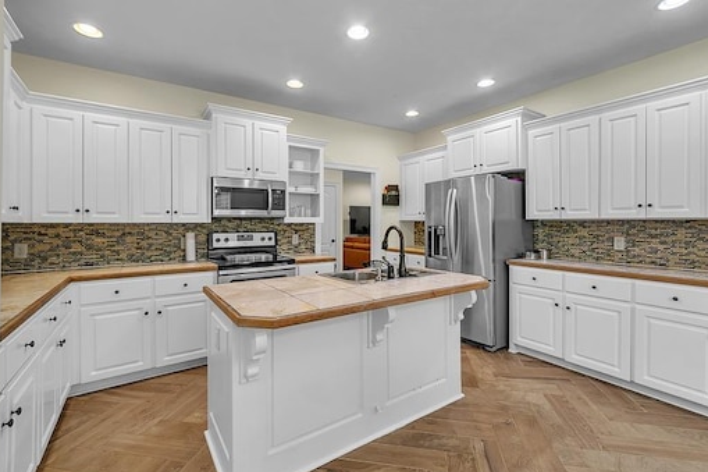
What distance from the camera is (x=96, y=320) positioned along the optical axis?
298 centimetres

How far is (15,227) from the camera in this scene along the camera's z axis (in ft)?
10.5

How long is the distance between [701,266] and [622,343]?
0.92m

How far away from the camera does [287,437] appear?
77.4 inches

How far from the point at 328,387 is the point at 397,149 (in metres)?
4.38

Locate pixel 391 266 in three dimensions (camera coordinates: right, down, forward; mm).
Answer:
(276, 216, 2611)

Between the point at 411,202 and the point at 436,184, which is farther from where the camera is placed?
the point at 411,202

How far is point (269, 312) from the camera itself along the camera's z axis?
5.53 feet

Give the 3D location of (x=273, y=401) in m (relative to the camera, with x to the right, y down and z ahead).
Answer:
(-0.41, 0.84, 1.91)

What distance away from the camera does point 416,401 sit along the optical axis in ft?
8.20

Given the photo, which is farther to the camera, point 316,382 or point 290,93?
point 290,93

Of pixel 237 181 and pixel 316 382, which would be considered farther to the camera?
pixel 237 181

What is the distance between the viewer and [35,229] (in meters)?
3.26

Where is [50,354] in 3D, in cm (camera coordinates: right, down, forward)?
(-181, 70, 227)

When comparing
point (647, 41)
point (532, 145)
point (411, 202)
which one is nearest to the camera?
point (647, 41)

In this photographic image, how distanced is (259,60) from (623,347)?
3908mm

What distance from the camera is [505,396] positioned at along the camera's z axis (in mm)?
2815

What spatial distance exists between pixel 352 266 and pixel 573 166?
5.00m

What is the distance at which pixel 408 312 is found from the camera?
2398mm

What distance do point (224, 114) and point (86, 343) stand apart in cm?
235

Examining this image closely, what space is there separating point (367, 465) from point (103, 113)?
3.52 m

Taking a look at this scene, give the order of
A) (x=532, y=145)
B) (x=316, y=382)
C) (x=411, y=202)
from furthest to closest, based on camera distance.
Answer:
(x=411, y=202)
(x=532, y=145)
(x=316, y=382)

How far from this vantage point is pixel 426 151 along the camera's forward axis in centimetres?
503
